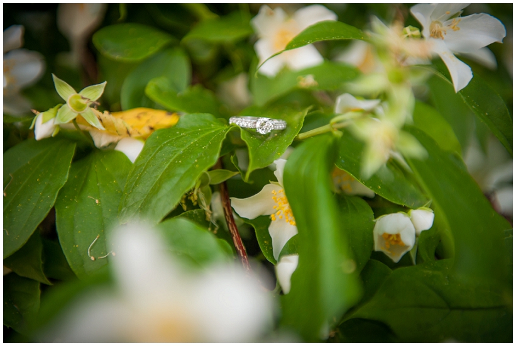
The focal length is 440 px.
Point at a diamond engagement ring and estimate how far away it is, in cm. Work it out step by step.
Pixel: (258, 123)
Endpoints: (229, 120), (286, 126)
Size in the image = sqrt((286 - 229)^2 + (126 - 120)^2) = 57 px
Real size: about 1.8 cm
Distance from the camera = focal length * real size / size in the image = 440 * 1.8 / 57 = 13.9 cm
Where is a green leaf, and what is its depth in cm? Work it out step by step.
Pixel: (317, 243)
Endpoints: (313, 137), (319, 337)
Size in the image = sqrt((319 - 313)^2 + (337 - 137)^2) = 200 px
Real size: about 4.9 cm
Distance from the camera = focal length * real size / size in the image = 440 * 4.9 / 200 = 10.8 cm
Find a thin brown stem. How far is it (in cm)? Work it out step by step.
Pixel: (232, 224)
Endpoints: (219, 160), (247, 270)
Size in the image = sqrt((247 - 219)^2 + (270 - 160)^2) = 114 px
Real size: about 3.6 cm
Distance from the camera = focal length * real size / size in the image = 440 * 3.6 / 114 = 13.9 cm
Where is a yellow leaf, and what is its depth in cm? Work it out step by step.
Pixel: (132, 121)
Endpoints: (79, 124), (178, 119)
Size in the image = sqrt((178 - 79)^2 + (124 - 119)^2) = 99 px
Real size: about 3.5 cm
Distance from the camera = focal length * real size / size in the image = 440 * 3.5 / 99 = 15.6 cm
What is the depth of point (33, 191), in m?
0.140
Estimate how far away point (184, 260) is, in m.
0.117
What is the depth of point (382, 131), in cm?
10.6
